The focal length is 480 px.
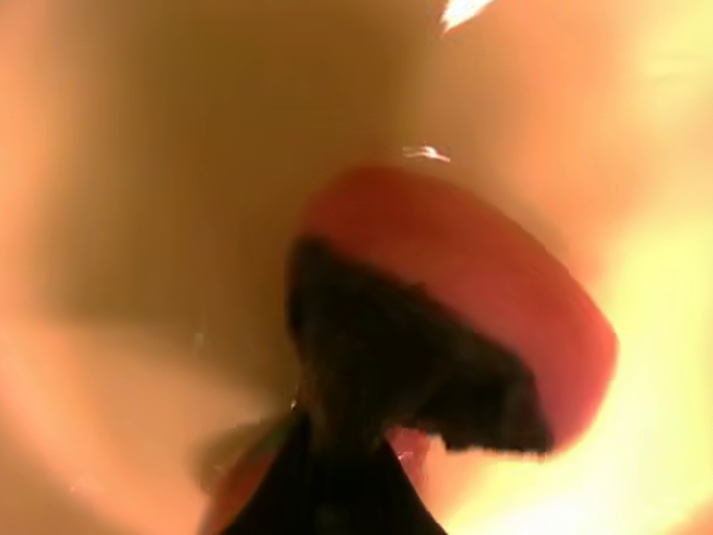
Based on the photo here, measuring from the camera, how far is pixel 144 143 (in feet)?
0.244

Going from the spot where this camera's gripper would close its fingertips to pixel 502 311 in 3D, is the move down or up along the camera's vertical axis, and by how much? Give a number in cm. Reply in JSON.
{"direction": "up", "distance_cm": 2.6}

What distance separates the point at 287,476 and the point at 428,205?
0.048m

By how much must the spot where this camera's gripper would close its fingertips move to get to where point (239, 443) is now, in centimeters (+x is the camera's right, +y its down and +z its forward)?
(-1.9, 0.4, 0.7)

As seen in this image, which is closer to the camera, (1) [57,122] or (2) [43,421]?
(1) [57,122]

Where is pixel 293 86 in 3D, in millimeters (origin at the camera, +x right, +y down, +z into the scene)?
(-10, -27, 72)

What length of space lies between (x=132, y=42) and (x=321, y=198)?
36mm

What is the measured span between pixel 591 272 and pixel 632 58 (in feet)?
0.115

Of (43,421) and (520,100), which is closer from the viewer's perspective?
(520,100)

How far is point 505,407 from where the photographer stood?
0.312ft

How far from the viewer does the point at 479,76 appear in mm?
73

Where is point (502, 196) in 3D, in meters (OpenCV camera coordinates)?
(0.024, -0.012, 0.081)

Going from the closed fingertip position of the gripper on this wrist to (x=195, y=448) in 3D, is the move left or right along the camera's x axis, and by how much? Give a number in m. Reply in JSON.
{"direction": "left", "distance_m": 0.029}

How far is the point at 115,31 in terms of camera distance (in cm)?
6.8

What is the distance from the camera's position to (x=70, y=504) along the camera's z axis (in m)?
0.112

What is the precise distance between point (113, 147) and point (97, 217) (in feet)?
0.042

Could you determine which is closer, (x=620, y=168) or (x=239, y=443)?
(x=620, y=168)

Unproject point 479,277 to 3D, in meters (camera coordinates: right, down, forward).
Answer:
(0.022, 0.002, 0.087)

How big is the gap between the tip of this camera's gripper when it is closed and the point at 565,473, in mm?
56

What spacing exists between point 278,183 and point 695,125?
0.218 ft

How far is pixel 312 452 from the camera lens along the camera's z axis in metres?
0.076

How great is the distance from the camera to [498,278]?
0.286 feet

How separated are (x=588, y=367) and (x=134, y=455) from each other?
97mm

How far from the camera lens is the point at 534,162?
79mm

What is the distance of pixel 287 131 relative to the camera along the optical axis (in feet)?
0.247
